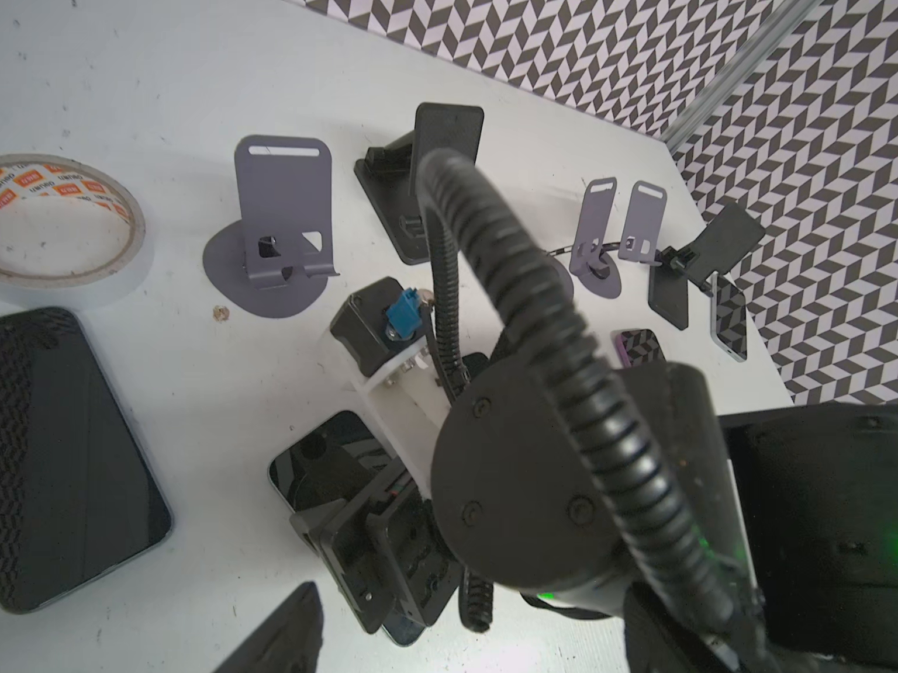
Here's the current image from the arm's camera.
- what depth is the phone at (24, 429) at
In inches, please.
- 8.1in
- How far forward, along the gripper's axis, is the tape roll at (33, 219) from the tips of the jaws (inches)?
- 8.2in
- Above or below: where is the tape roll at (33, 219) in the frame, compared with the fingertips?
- above
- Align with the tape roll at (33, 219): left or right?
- left
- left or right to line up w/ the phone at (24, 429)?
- left
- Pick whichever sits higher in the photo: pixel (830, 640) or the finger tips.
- the finger tips
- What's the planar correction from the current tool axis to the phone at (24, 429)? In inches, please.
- left: 9.1in; down: 1.1in
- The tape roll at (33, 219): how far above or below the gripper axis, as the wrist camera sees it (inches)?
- up: 2.3in
